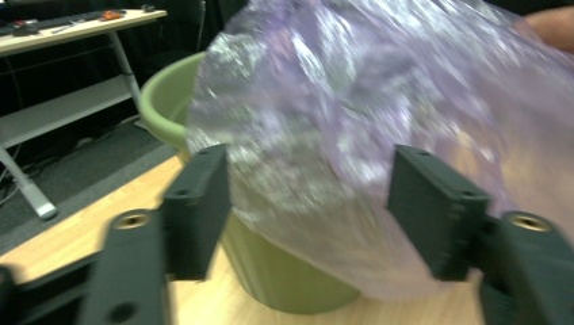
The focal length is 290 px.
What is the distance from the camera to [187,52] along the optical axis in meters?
1.983

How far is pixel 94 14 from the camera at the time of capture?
4.846 ft

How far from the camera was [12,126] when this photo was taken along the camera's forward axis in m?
1.473

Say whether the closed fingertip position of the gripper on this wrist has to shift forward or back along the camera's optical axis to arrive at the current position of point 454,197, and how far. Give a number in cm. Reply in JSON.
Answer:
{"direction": "back", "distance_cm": 4.0}

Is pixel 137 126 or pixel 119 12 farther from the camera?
pixel 137 126

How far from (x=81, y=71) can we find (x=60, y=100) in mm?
252

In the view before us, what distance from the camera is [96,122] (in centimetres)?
197.4

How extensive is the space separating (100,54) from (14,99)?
518 mm

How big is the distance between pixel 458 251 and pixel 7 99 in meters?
2.128

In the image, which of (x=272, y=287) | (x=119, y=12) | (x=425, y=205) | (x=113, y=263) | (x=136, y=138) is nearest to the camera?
(x=113, y=263)

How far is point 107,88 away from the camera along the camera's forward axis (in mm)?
1792

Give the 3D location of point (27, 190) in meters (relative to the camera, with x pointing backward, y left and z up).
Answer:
(-1.497, 1.332, -0.141)

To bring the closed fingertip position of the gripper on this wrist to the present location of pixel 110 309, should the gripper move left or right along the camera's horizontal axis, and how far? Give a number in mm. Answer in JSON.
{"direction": "left", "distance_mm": 39}

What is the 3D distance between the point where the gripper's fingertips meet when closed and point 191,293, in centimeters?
24.2

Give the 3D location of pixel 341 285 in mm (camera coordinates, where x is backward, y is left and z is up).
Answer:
(-244, -46, -102)

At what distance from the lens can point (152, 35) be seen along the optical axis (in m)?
2.016

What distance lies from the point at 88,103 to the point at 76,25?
54.0 centimetres

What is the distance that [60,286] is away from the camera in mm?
64

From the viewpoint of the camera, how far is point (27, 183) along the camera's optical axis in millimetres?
1523

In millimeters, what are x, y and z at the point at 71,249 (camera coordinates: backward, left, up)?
(-353, 261, -105)

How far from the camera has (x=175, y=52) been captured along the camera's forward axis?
2.006m

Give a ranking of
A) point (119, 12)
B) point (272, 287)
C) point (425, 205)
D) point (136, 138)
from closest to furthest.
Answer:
point (425, 205) < point (272, 287) < point (119, 12) < point (136, 138)

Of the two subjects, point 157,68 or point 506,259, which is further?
point 157,68

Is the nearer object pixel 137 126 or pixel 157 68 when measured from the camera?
pixel 157 68

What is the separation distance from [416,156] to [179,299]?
278 millimetres

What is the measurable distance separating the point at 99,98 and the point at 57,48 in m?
0.325

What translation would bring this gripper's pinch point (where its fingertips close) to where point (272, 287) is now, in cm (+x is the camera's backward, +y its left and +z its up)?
(-13.2, 2.1, -9.7)
